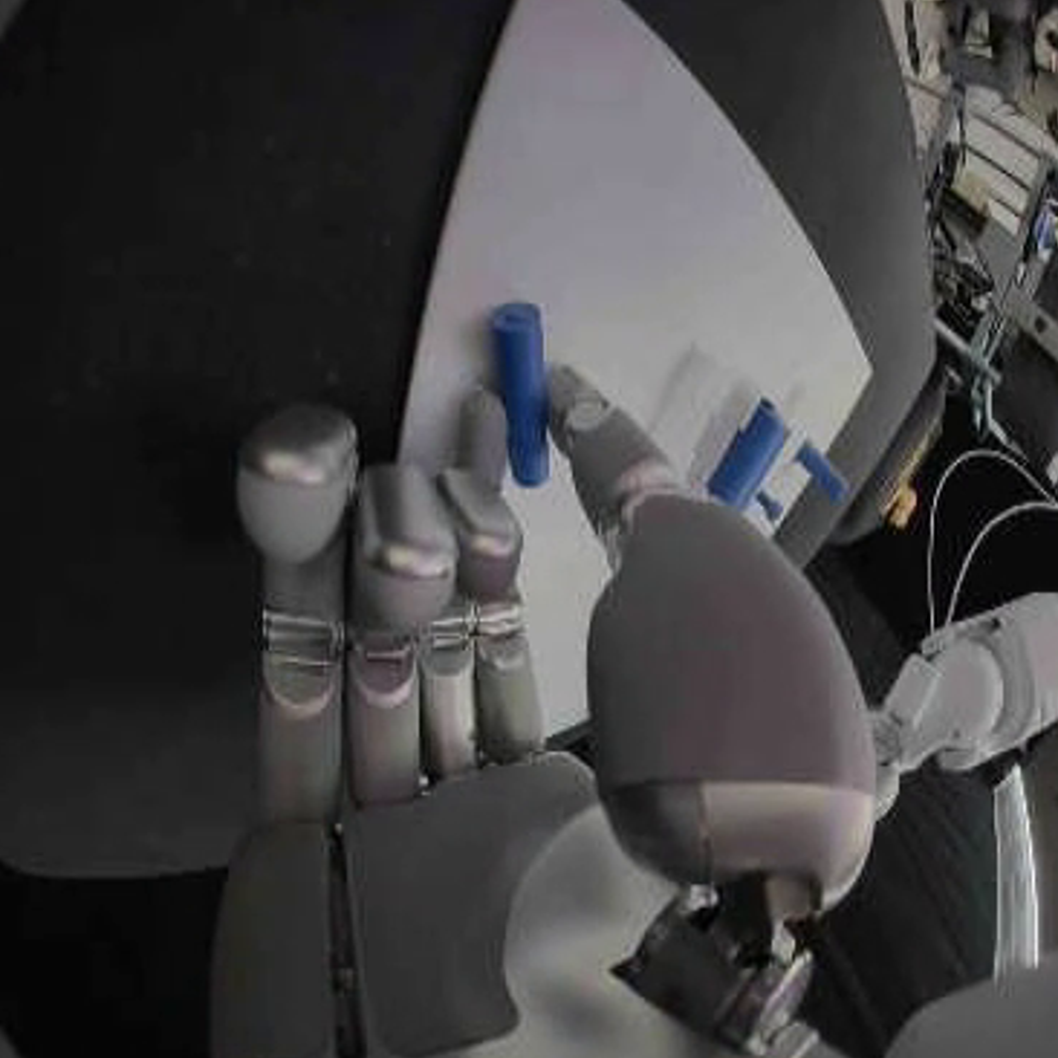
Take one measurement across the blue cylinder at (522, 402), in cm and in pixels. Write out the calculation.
True size ~ 5.3 cm
Endpoints: (514, 304), (530, 485)
Size in pixels = sqrt((530 - 514)**2 + (485 - 304)**2) = 182 px
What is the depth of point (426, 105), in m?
0.070
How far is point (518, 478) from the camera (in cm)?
14.2
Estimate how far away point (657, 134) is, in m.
0.092
